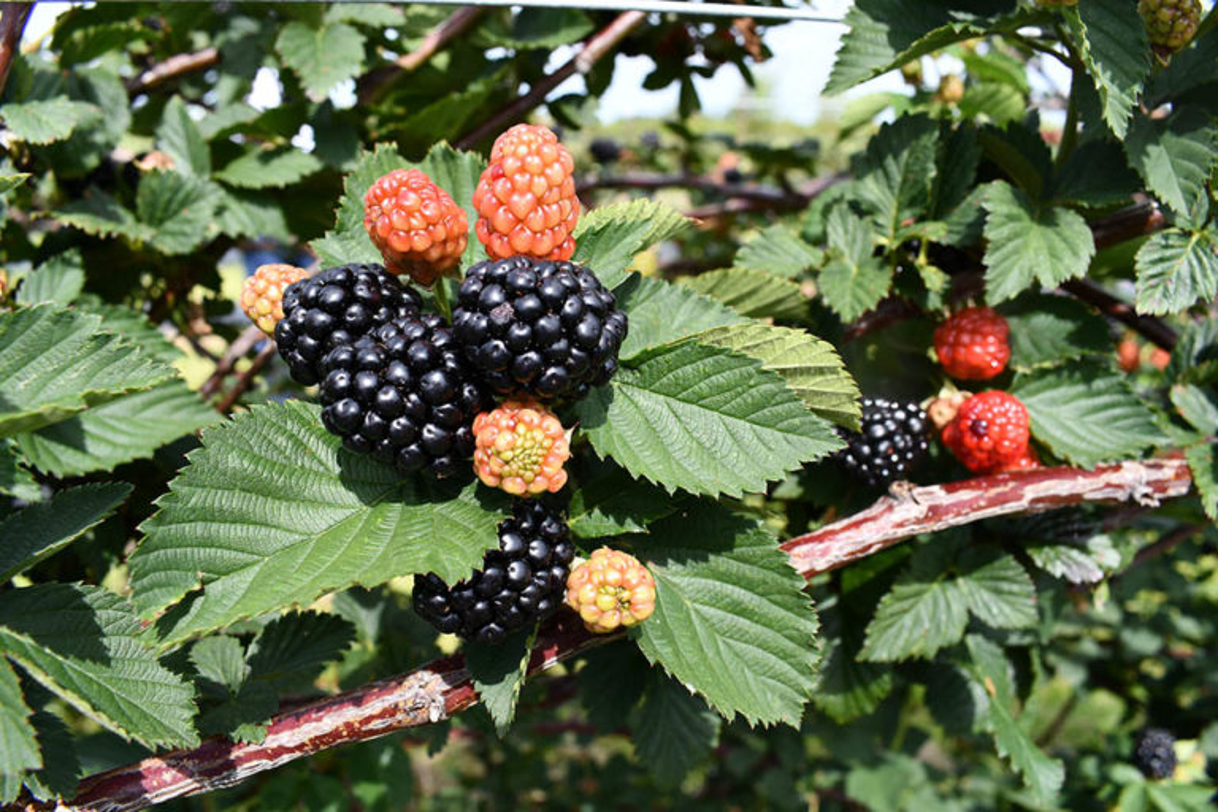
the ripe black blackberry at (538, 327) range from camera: 16.0 centimeters
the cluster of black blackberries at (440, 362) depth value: 17.0 centimeters
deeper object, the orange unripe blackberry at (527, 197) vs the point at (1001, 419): the point at (1001, 419)
